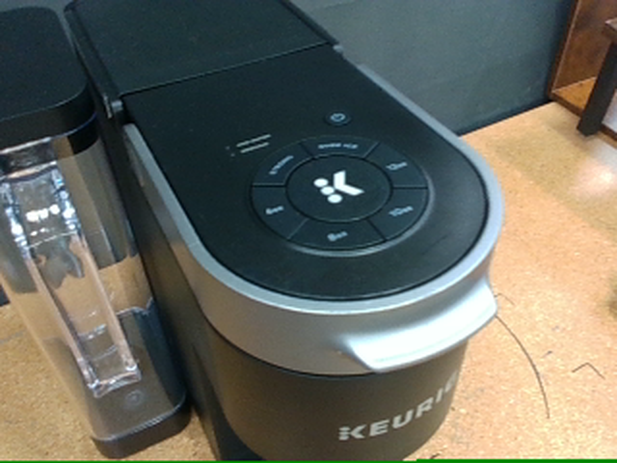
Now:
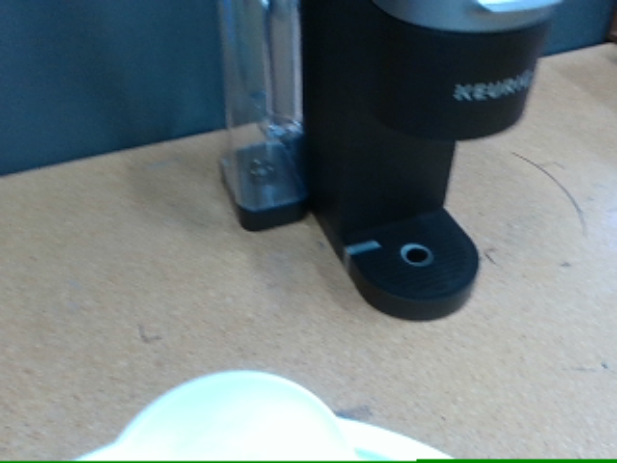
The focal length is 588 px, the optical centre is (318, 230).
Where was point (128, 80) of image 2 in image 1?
out of view
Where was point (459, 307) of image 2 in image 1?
out of view
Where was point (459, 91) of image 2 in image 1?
[346, 433]
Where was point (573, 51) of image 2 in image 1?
[511, 118]
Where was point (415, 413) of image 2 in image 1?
out of view
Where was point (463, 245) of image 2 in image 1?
out of view
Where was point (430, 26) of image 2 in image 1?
[279, 365]
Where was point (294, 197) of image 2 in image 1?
[168, 409]
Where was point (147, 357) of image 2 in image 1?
out of view
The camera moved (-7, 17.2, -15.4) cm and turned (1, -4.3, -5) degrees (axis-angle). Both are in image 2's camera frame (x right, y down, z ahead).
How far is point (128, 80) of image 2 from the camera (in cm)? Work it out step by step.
Same point in image 1: out of view, so can't triangulate
Depth by eye ≈ 70.4 cm
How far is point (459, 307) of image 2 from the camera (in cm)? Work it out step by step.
Same point in image 1: out of view, so can't triangulate
Depth by eye ≈ 54.1 cm
